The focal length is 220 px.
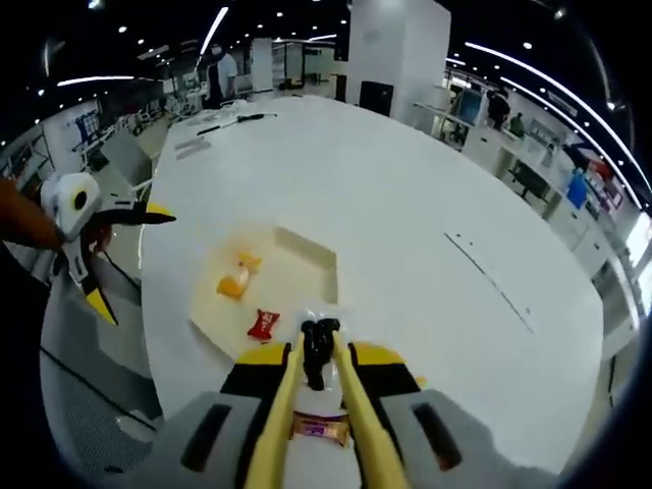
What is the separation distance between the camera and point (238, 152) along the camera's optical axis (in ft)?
2.009

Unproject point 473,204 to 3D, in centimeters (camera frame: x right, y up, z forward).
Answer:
(42.7, 12.8, 48.5)

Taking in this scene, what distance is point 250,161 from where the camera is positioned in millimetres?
563

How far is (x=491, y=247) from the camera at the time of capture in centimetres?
37.7

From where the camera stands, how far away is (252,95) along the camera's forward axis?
4.478 metres

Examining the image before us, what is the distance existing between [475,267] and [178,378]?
525mm

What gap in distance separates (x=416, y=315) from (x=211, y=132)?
1.038 m

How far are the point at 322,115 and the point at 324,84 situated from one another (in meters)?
5.845

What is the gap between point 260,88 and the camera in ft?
15.023

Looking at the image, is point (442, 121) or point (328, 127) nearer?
point (328, 127)

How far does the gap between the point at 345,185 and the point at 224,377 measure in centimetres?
44.8

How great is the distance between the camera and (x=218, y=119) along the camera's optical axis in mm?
944

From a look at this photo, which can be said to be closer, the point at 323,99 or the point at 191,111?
the point at 323,99

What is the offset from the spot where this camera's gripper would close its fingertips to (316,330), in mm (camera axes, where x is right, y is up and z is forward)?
(-15, 1, 10)

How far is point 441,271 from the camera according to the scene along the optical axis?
1.085 feet

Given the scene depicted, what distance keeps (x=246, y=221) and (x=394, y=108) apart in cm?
272.0

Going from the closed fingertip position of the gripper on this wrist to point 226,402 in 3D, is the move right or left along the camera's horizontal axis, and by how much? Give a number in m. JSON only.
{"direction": "left", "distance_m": 0.043}

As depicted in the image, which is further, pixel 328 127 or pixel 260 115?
pixel 260 115

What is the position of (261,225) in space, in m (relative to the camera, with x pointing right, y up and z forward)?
(-0.112, 0.045, 0.386)

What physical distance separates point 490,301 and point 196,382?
1.571 feet

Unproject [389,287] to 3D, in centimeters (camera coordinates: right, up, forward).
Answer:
(10.3, -5.8, 31.0)

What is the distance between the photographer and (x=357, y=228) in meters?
0.390

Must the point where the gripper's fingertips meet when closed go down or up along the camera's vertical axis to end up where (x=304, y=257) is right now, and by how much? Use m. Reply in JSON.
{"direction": "up", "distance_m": 0.044}

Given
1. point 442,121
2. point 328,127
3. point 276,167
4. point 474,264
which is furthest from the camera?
point 442,121

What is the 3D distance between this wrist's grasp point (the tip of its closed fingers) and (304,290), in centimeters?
17.3

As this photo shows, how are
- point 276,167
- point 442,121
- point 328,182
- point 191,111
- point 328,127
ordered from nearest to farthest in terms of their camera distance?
point 328,182, point 276,167, point 328,127, point 442,121, point 191,111

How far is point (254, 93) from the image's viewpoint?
15.107 ft
